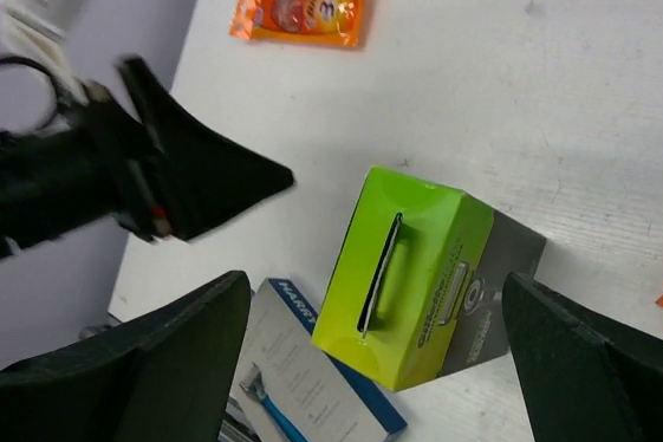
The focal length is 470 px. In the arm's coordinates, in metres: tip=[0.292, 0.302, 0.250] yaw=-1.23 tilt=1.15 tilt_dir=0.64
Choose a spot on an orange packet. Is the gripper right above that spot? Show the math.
Orange packet: at (316, 13)
Going straight down, the gripper lands at: (550, 292)
Error right in the image ~ -0.212 m
Error up in the image ~ 0.294 m
Image right, in the arm's axes = (cos(yaw), sin(yaw)) = (cos(-1.23), sin(-1.23)) = (0.334, -0.942)
Image up, in the arm's axes = (-sin(yaw), cos(yaw)) = (0.942, 0.334)
Move = error right * image right + error up * image up = -0.212 * (0.334, -0.942) + 0.294 * (0.942, 0.334) = (0.206, 0.298) m
Goal = tip + move = (0.292, 0.302) + (0.206, 0.298) = (0.498, 0.600) m
Distance to move = sqrt(0.206**2 + 0.298**2) = 0.362 m
Lined up (within 0.02 m)? 0.362 >= 0.02, so no
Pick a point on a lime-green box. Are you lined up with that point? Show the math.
Lime-green box: at (410, 312)
Going straight down, the gripper lands at: (550, 292)
Error right in the image ~ -0.020 m
Error up in the image ~ -0.013 m
Image right, in the arm's axes = (cos(yaw), sin(yaw)) = (cos(-1.23), sin(-1.23)) = (0.334, -0.942)
Image up, in the arm's axes = (-sin(yaw), cos(yaw)) = (0.942, 0.334)
Move = error right * image right + error up * image up = -0.020 * (0.334, -0.942) + (-0.013) * (0.942, 0.334) = (-0.019, 0.014) m
Goal = tip + move = (0.292, 0.302) + (-0.019, 0.014) = (0.273, 0.316) m
Distance to move = sqrt((-0.019)**2 + 0.014**2) = 0.024 m
Lined up (within 0.02 m)? 0.024 >= 0.02, so no
